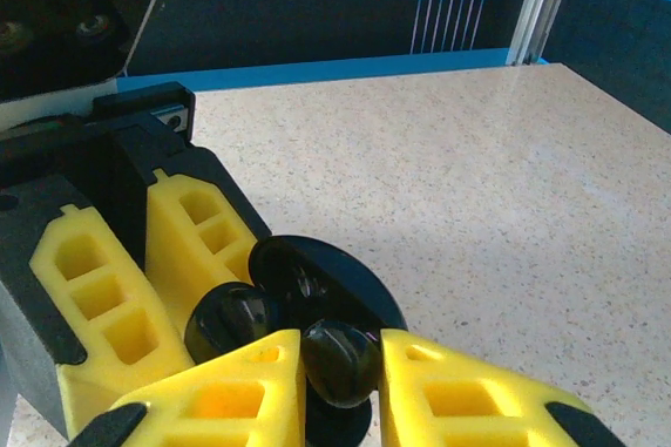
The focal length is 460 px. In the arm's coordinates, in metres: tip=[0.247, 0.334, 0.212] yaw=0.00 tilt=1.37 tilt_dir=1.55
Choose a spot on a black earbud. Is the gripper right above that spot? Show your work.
Black earbud: pixel (340, 356)
Where the gripper would land: (341, 354)
Gap right in the picture ≈ -0.001 m
Gap up in the picture ≈ -0.006 m
Picture right, in the arm's axes = (cos(yaw), sin(yaw)) = (cos(0.00), sin(0.00)) = (1.000, 0.000)
Picture up, in the arm's axes = (-sin(yaw), cos(yaw)) = (0.000, 1.000)
Move = gap right × picture right + gap up × picture up = -0.001 × (1.000, 0.000) + (-0.006) × (0.000, 1.000) = (-0.001, -0.006) m
Goal = tip + move = (0.247, 0.334) + (-0.001, -0.006) = (0.246, 0.328) m
Distance to move = √((-0.001)² + (-0.006)²) = 0.006 m
Lined up (within 0.02 m)? 0.006 < 0.02, so yes
